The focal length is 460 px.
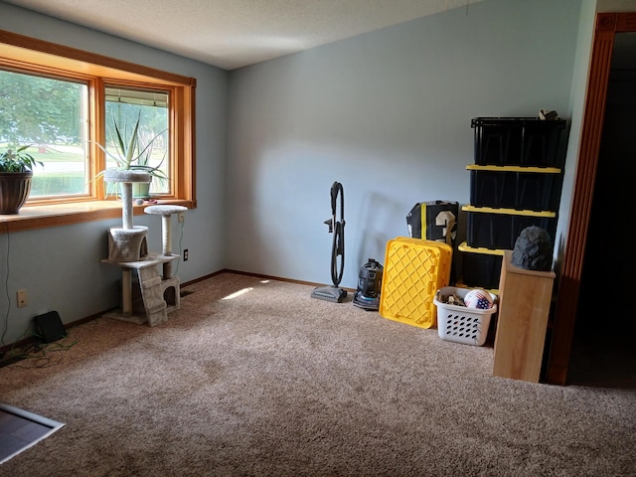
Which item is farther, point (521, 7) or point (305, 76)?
point (305, 76)

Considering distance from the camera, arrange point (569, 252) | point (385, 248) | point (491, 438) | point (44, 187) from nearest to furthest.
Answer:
point (491, 438) < point (569, 252) < point (44, 187) < point (385, 248)

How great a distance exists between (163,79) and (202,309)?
75.5 inches

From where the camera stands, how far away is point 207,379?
255 centimetres

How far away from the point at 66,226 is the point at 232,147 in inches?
77.5

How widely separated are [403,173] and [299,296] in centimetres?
142

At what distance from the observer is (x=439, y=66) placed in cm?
381

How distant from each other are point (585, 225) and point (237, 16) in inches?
103

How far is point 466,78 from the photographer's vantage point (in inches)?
147

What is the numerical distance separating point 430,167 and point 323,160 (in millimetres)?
994

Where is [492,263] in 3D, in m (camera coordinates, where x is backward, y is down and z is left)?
(-3.44, 0.19, -1.30)

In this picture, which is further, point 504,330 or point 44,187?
point 44,187

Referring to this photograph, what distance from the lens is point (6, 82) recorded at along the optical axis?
9.82 ft

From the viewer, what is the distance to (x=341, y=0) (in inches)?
126

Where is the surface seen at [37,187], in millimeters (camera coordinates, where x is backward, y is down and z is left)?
(-3281, -363, 1992)

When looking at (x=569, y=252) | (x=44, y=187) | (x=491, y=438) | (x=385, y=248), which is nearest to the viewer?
(x=491, y=438)

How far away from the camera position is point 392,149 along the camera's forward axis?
4.04 m

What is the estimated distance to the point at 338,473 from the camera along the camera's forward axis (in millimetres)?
1822

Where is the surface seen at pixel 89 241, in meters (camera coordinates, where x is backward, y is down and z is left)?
(-3.33, 0.03, 1.64)

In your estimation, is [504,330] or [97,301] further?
[97,301]

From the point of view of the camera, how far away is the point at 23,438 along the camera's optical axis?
1986 mm

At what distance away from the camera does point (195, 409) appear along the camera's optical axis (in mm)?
2238

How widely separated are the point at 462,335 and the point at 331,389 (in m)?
1.16
